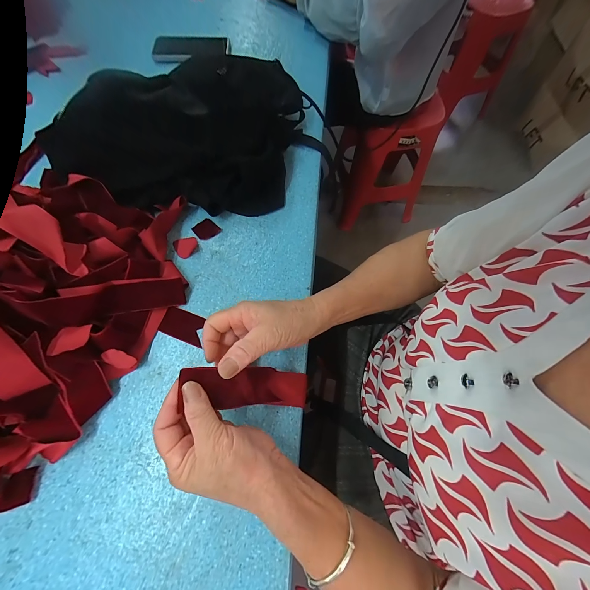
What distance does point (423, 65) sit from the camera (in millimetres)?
688

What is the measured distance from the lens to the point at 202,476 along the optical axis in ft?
0.647

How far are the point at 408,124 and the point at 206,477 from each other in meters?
1.032

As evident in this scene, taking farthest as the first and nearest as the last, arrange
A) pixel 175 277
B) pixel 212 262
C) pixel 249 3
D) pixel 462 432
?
pixel 249 3 > pixel 212 262 > pixel 175 277 > pixel 462 432

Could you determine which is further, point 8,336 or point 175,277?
point 175,277

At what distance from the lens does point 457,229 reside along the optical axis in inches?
11.65

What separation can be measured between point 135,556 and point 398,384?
12.96 inches

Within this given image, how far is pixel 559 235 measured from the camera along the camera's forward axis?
7.45 inches

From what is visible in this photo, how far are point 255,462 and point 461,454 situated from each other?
160 mm

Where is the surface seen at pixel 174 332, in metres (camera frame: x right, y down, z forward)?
(-0.158, 0.050, 0.340)

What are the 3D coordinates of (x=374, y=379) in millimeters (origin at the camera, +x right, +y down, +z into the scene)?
(118, 126, 386)

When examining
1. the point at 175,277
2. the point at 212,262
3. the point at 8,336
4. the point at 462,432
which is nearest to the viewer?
the point at 462,432

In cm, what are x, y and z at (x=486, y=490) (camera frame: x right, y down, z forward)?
(13.2, 13.5, 17.9)

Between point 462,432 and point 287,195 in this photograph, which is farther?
point 287,195

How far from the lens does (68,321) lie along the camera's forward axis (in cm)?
29.8

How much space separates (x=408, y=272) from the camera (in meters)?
0.321

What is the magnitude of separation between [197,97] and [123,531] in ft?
1.764

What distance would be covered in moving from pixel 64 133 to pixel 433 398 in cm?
58.4

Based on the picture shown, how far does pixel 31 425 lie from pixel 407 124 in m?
1.092

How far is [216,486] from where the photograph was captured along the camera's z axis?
0.195 m

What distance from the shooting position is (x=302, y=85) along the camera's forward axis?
0.731 meters

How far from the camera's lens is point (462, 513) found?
18.9 cm

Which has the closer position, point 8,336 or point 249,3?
point 8,336
